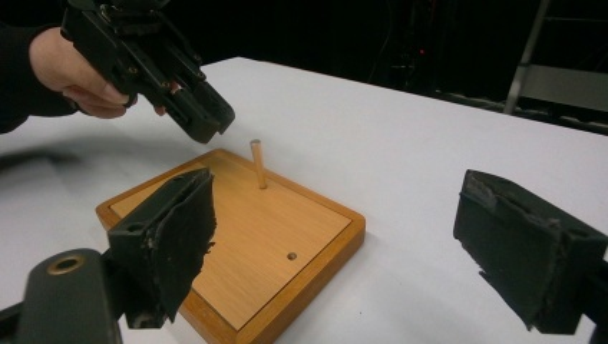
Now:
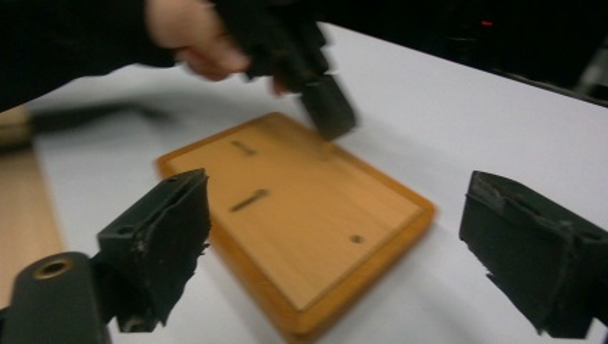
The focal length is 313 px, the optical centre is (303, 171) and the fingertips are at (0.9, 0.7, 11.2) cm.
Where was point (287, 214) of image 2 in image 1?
[226, 241]
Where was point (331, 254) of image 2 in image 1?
[268, 273]
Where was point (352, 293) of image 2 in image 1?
[286, 306]
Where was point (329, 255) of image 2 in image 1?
[265, 274]
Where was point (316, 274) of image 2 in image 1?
[253, 293]
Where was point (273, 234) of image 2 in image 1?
[212, 261]
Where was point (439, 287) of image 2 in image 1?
[374, 290]
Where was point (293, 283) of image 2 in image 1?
[230, 304]
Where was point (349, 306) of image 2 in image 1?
[287, 320]
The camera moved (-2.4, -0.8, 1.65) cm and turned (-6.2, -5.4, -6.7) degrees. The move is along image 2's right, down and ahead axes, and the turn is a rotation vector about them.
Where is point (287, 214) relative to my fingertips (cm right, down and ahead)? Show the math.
In image 1: (226, 241)
Lens distortion: small
With the camera's turn undone = (226, 241) rotated by (6.2, 5.4, 6.7) degrees = (252, 198)
Disparity in x = 252 - 287 = -35 px
Pixels from centre = 252 - 303 = -51 px
Depth = (focal length * move right - pixels from centre * move ahead) / disparity = (313 * (-2.4) - (-51) * 1.65) / (-35) = (-751.2 - (-84.15)) / (-35) = -667.05 / (-35) = 19.1 cm
Right of the camera = (x - centre x) * depth / focal length = (287 - 303) * 19.1 / 313 = -1.0 cm
Down from the camera = (y - centre y) * depth / focal length = (214 - 171) * 19.1 / 313 = 2.6 cm
Offset = (right, down, depth) - fingertips = (-1.0, 2.6, 19.1) - (0.9, 0.7, 11.2) = (-1.9, 1.9, 7.9) cm
Between the fingers? no
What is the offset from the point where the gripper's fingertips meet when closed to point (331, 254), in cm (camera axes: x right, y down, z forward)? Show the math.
In image 1: (268, 273)
Lens distortion: small
With the camera's turn undone = (268, 273) rotated by (6.2, 5.4, 6.7) degrees = (289, 233)
Disparity in x = 289 - 331 = -42 px
Pixels from centre = 289 - 303 = -14 px
Depth = (focal length * move right - pixels from centre * move ahead) / disparity = (313 * (-2.4) - (-14) * 1.65) / (-42) = (-751.2 - (-23.1)) / (-42) = -728.1 / (-42) = 17.3 cm
Right of the camera = (x - centre x) * depth / focal length = (331 - 303) * 17.3 / 313 = 1.5 cm
Down from the camera = (y - centre y) * depth / focal length = (254 - 171) * 17.3 / 313 = 4.6 cm
Offset = (right, down, depth) - fingertips = (1.5, 4.6, 17.3) - (0.9, 0.7, 11.2) = (0.6, 3.9, 6.1) cm
Between the fingers? no
